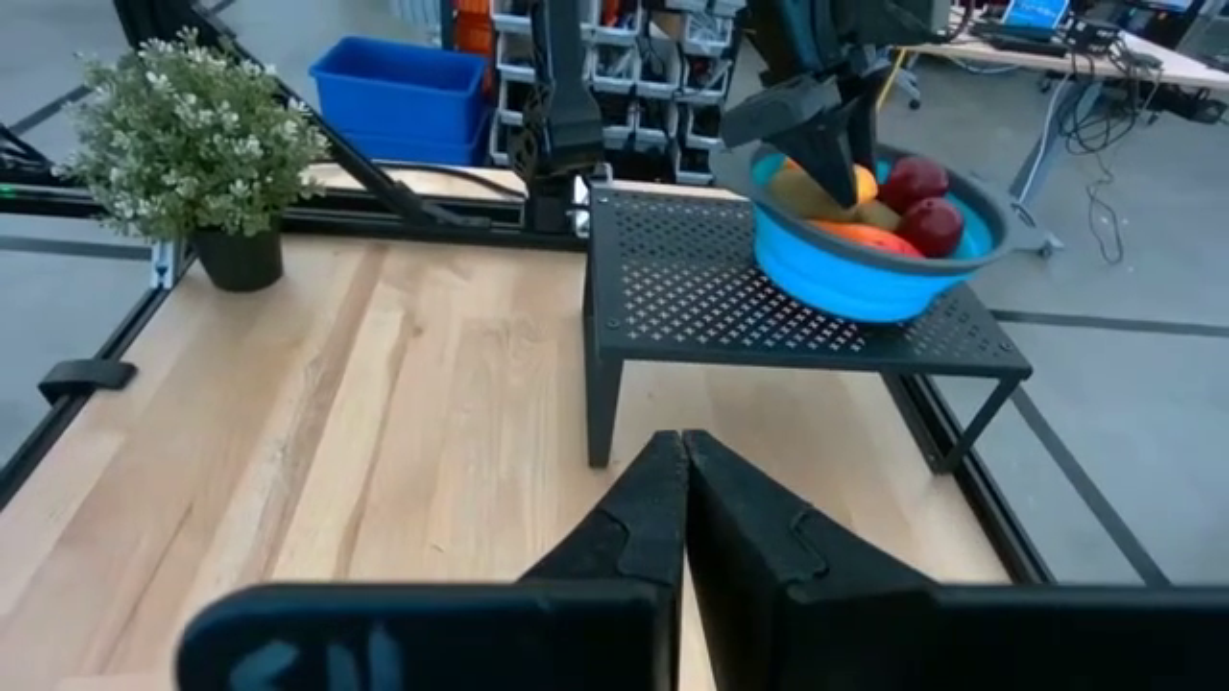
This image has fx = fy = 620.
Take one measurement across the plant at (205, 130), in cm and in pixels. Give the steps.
Physical size ≈ 17.3 cm
Opposite edges: (146, 236), (245, 60)
Size in pixels = √((245 - 146)² + (236 - 60)²) = 202 px
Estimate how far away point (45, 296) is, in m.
1.746
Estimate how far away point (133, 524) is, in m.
0.418
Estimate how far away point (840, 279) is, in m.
0.417
